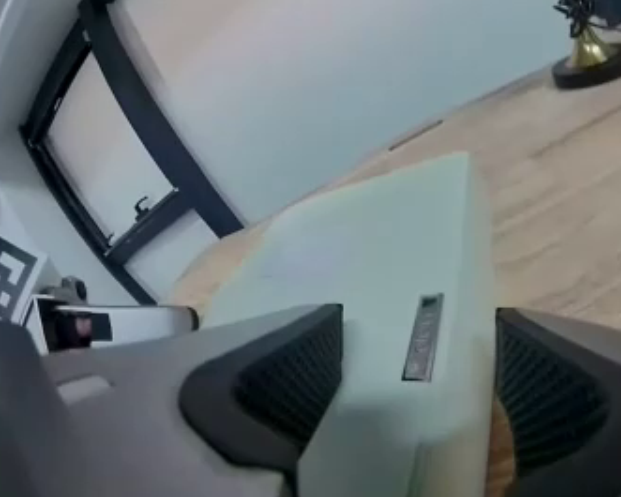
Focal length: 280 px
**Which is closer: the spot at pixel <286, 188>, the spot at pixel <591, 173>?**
Should be the spot at pixel <591, 173>.

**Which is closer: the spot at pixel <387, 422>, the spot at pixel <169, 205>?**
Should be the spot at pixel <387, 422>.

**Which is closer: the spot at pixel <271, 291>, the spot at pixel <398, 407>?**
Should be the spot at pixel <398, 407>.

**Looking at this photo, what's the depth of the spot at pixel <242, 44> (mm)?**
About 811 mm from the camera.

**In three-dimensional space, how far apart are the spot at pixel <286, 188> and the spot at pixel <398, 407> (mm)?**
Looks like 1030 mm.

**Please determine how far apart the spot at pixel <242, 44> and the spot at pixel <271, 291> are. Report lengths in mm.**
947 mm or so.

